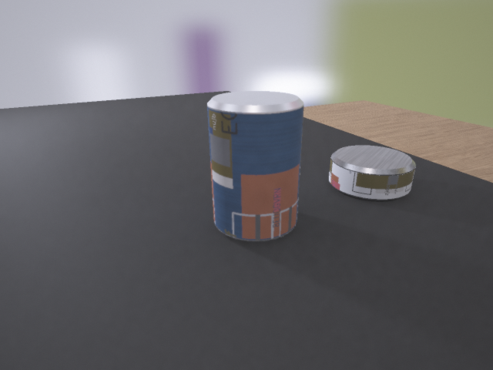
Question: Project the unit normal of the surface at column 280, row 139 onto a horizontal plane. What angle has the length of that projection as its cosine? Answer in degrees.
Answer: 0

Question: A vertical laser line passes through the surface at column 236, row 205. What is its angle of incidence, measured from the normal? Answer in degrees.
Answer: 90

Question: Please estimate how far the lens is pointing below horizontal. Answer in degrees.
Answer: 24

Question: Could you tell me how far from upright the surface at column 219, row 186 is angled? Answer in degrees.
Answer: 0

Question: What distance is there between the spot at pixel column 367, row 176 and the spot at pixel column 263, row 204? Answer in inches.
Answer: 5.0

